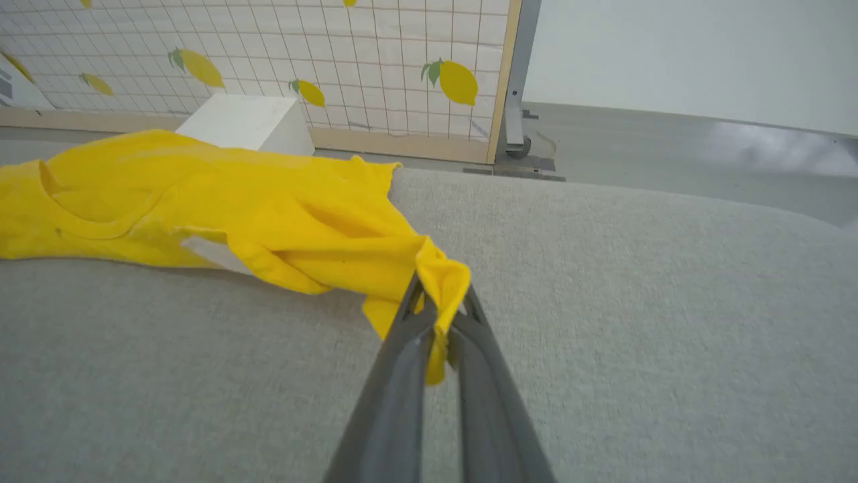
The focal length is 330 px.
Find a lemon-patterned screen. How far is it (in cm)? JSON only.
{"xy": [335, 46], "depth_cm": 66.1}
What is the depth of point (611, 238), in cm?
23.5
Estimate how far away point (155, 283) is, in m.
0.204
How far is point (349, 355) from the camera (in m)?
0.175
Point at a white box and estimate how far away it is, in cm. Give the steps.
Location: (244, 121)
Endpoints: (192, 115), (307, 126)
Apparent span = √((307 - 192)² + (126 - 115)²) = 116 px
Real span ≈ 25.3 cm
Distance = focal length × real span / apparent span = 330 × 25.3 / 116 = 72.0 cm
